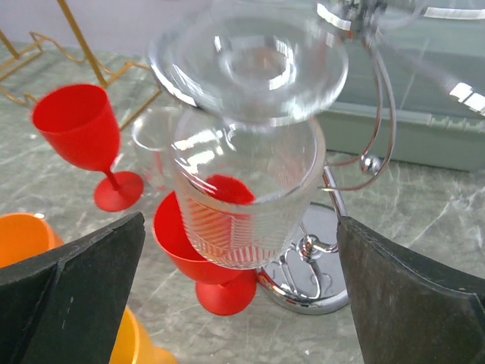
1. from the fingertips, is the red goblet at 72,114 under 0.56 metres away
yep
